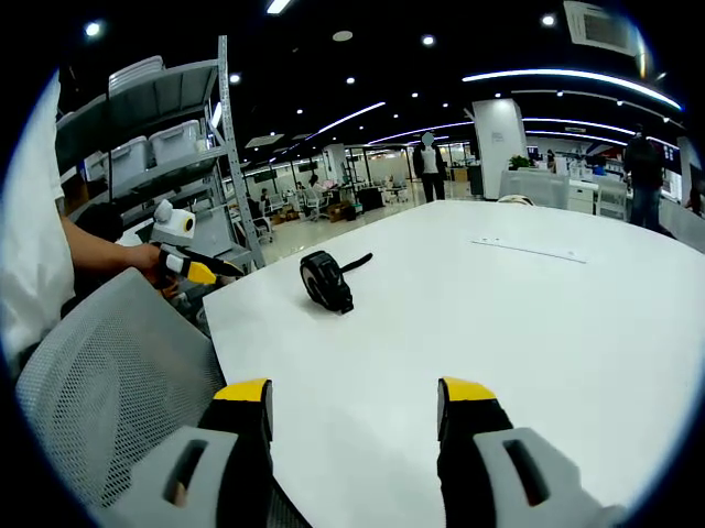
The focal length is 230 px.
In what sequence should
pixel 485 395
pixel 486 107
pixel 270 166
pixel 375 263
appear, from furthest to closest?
pixel 270 166
pixel 486 107
pixel 375 263
pixel 485 395

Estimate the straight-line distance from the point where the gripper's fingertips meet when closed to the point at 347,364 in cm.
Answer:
13.4

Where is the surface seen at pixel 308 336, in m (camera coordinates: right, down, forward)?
(-0.066, 0.091, 0.315)

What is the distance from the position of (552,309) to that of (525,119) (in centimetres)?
690.8

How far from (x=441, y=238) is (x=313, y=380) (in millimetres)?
488

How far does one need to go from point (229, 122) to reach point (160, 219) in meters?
0.830

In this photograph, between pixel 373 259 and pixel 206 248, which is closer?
pixel 373 259

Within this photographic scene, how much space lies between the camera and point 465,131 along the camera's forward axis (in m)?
4.753

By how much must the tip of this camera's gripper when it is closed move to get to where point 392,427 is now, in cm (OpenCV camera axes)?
(2.8, 7.3, 4.2)

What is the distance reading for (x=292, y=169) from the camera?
17.303 ft

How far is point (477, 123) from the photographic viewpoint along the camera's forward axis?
393.8 centimetres

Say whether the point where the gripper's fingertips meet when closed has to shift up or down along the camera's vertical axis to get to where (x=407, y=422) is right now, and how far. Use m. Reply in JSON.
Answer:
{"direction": "down", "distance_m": 0.070}

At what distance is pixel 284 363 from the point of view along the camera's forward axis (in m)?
0.268

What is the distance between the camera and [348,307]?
1.153 ft

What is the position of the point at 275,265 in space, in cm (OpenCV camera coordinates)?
(-23.0, -1.8, 64.2)

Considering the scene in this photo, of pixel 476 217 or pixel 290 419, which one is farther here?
pixel 476 217

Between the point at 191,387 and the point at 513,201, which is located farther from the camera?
the point at 513,201

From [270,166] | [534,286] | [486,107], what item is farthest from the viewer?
[270,166]

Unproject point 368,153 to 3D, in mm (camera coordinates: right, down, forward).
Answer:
(316, -3030, 5408)

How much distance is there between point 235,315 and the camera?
1.352ft

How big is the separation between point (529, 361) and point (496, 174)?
5.334 meters

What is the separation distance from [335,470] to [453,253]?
18.04 inches

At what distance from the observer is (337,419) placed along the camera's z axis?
18.5 centimetres

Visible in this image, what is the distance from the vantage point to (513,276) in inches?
13.41

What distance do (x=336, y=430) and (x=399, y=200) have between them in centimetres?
533.5

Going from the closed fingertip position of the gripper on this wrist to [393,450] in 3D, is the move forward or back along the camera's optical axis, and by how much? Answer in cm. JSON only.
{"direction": "forward", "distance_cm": 2.0}

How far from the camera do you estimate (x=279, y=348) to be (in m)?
0.298
